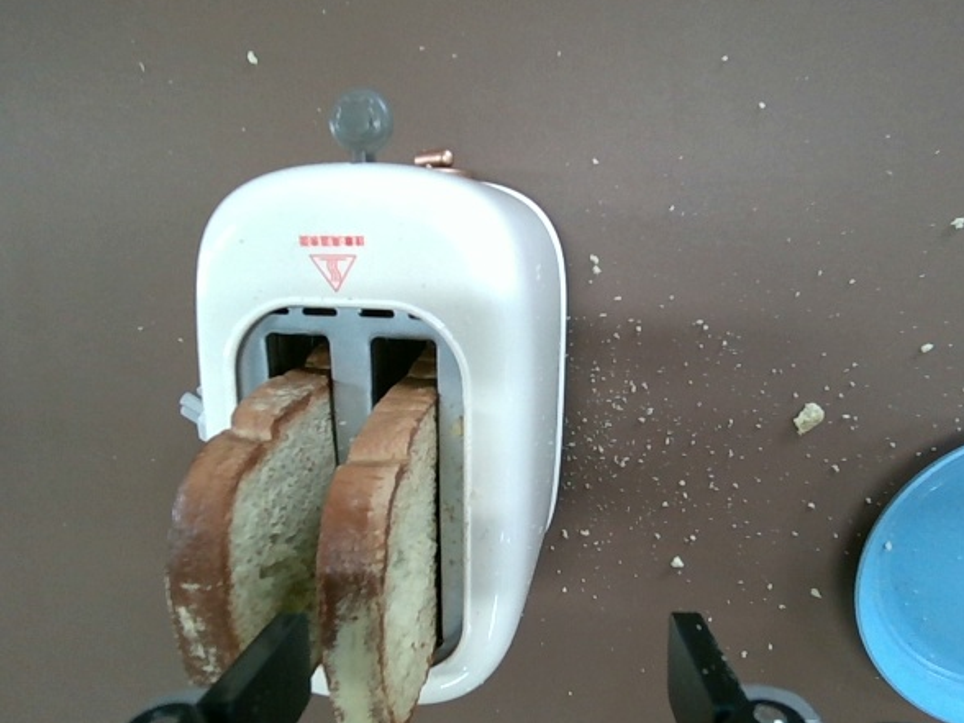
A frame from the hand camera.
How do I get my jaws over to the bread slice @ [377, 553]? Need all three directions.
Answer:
3.2 cm left; 1.6 cm up; 1.3 cm forward
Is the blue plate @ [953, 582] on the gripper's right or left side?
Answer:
right
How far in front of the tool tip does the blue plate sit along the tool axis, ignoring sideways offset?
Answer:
about 21.4 cm
